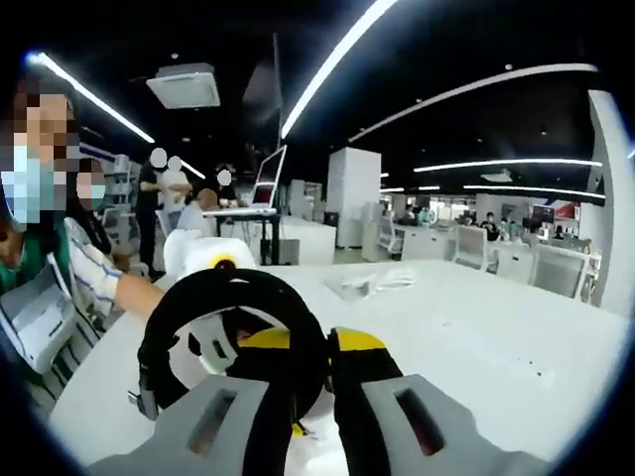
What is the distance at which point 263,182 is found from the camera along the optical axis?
0.90m

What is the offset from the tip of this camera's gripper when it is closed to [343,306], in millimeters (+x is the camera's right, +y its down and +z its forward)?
(47, 89, 292)

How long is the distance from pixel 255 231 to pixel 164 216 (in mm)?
875

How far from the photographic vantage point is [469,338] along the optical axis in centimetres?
26.2

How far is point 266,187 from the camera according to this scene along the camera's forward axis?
2.720ft

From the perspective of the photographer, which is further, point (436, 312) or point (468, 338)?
point (436, 312)

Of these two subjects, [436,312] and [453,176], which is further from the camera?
[453,176]

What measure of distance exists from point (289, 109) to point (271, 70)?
3.18 metres

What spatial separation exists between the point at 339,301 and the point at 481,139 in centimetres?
431.4

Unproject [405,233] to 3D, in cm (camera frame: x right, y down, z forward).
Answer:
(134.2, -5.9, 295.9)

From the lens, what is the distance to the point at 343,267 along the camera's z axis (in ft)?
2.40

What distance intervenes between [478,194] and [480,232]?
3538mm

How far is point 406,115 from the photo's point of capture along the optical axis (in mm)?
2998

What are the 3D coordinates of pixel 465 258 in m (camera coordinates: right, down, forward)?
(1.658, 0.231, 1.893)

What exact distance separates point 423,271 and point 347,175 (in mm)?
4161

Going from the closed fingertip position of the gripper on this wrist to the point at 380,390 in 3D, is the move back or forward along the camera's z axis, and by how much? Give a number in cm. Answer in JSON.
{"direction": "back", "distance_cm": 7.5}

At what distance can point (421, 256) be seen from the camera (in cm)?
260.6

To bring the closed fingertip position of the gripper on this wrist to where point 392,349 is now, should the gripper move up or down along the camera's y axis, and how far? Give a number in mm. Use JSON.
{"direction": "down", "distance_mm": 112}

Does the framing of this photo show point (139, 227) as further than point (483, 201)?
No

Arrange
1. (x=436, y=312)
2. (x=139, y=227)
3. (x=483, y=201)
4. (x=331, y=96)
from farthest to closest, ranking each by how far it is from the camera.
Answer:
1. (x=483, y=201)
2. (x=331, y=96)
3. (x=139, y=227)
4. (x=436, y=312)

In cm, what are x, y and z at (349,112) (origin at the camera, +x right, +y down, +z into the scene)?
(62.4, -228.8, 334.0)

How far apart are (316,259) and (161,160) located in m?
2.38

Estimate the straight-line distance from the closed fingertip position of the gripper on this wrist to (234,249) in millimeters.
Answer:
103

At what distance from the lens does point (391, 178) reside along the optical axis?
5.51 meters

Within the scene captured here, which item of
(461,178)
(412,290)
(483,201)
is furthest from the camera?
(461,178)

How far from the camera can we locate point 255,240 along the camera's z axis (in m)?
1.95

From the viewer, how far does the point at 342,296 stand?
474 mm
